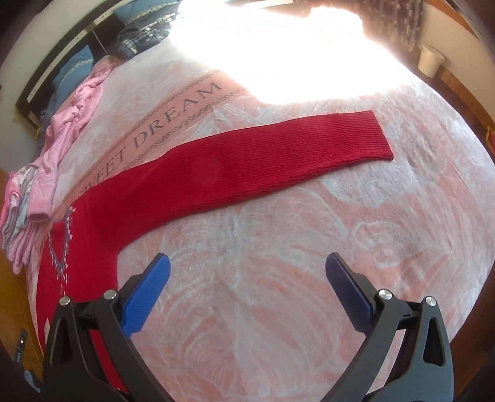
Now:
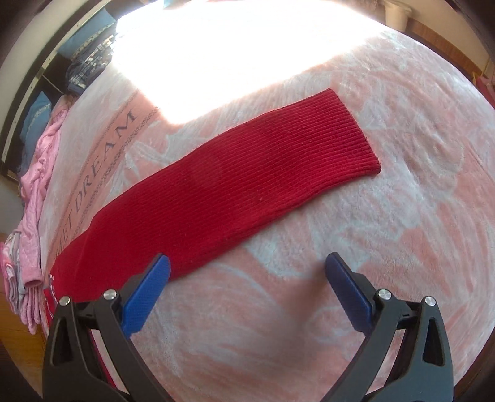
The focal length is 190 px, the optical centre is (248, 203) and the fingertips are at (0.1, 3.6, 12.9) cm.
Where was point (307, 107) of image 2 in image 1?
[357, 116]
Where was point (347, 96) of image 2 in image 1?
[379, 117]
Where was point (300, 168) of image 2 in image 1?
[352, 146]
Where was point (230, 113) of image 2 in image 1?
[308, 107]
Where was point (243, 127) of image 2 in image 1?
[319, 117]
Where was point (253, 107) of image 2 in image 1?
[324, 108]
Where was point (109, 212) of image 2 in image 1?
[196, 145]
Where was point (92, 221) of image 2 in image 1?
[170, 151]
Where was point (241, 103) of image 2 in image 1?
[316, 103]
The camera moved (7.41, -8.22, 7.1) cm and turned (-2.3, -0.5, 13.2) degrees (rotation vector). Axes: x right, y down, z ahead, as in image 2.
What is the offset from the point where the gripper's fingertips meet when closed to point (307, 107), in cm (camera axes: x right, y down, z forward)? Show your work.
Same point in image 1: (357, 116)
Lens distortion: too large to triangulate
Depth ≈ 14.2 cm
Right of the camera ≈ 5.0 cm
Down from the camera ≈ -8.2 cm
From the fingertips = (right, down, depth) − fingertips = (5.0, -8.2, 14.2) − (0.1, 3.6, 12.9) = (4.9, -11.8, 1.3) cm
Between the fingers? no
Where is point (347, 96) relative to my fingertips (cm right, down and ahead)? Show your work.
Same point in image 1: (379, 117)
Lens distortion: too large to triangulate
Depth ≈ 13.5 cm
Right of the camera ≈ 8.9 cm
Down from the camera ≈ -9.6 cm
From the fingertips = (right, down, depth) − fingertips = (8.9, -9.6, 13.5) − (0.1, 3.6, 12.9) = (8.8, -13.2, 0.6) cm
Between the fingers? no
